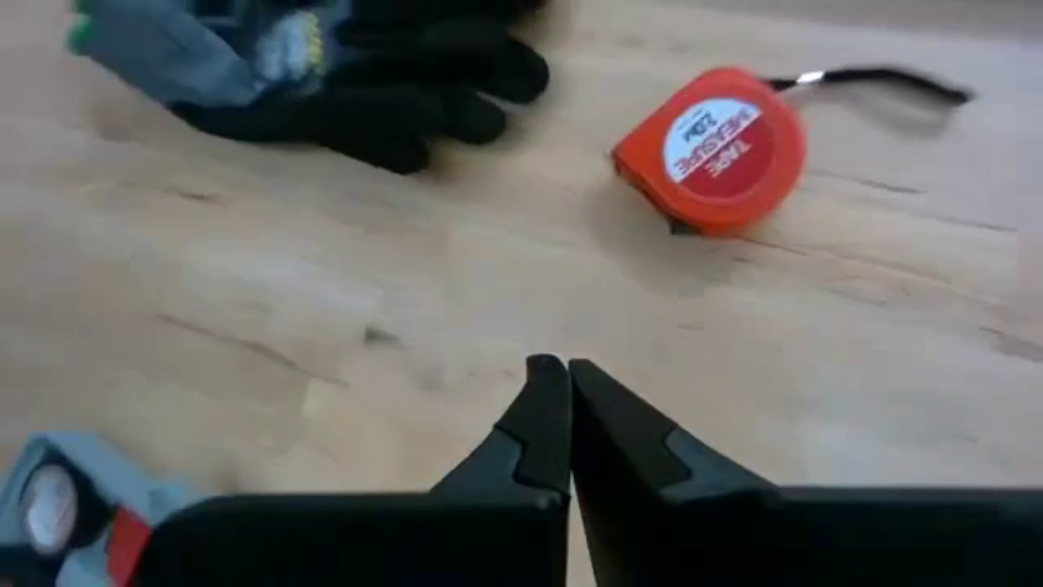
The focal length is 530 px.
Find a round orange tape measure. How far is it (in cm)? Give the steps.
Location: (711, 157)
Edges: (659, 208), (781, 100)
Size in the image = √((781 − 659)² + (208 − 100)²) = 163 px
Actual size ≈ 5.8 cm
Depth = focal length × actual size ÷ size in the image = 530 × 5.8 ÷ 163 = 18.9 cm
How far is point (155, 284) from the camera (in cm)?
28.1
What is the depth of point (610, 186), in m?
0.23
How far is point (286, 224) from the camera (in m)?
0.27
